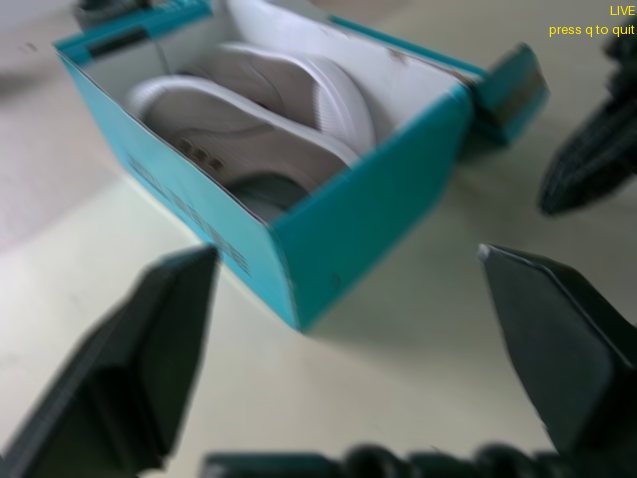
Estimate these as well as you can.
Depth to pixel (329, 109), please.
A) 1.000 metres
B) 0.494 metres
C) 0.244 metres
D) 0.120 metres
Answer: C
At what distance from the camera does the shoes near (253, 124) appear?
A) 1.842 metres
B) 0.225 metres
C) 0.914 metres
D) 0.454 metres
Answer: B
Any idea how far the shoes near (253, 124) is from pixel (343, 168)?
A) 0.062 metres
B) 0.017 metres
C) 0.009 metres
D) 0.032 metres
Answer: A
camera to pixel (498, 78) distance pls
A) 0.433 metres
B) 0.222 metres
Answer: B
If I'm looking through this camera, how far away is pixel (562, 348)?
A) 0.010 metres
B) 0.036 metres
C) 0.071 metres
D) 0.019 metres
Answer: C
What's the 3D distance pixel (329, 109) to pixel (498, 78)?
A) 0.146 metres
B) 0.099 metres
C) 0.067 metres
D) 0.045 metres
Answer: B
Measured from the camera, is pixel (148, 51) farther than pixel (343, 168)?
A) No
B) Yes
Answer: B
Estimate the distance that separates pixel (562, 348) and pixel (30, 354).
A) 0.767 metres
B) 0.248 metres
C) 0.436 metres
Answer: B
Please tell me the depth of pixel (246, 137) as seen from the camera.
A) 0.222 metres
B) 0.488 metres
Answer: A
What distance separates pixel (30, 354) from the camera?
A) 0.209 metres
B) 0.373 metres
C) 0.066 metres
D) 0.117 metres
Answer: A
